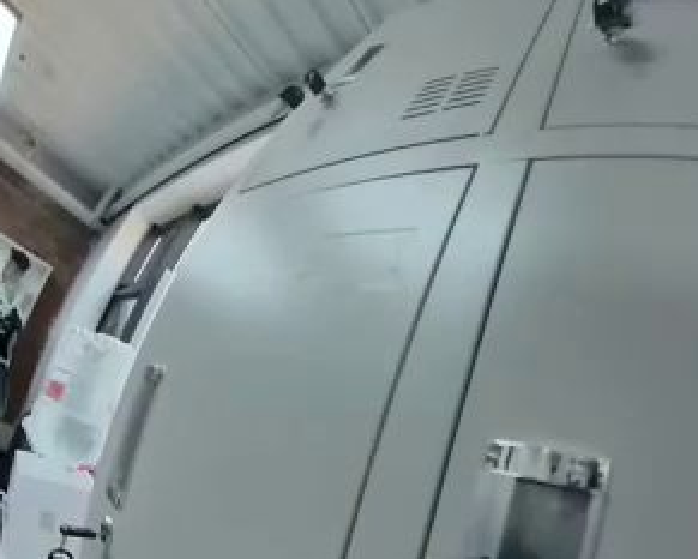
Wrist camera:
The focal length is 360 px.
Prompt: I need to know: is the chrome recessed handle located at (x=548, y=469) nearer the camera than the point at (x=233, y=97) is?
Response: yes

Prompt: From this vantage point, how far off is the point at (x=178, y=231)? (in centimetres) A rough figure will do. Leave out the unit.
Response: 317

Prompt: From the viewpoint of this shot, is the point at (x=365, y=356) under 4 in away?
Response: no

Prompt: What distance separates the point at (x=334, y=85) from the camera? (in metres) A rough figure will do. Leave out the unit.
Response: 0.44

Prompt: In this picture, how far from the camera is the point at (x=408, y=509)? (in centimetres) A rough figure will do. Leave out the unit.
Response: 11

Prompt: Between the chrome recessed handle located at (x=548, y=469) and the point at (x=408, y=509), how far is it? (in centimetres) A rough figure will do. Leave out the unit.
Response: 5

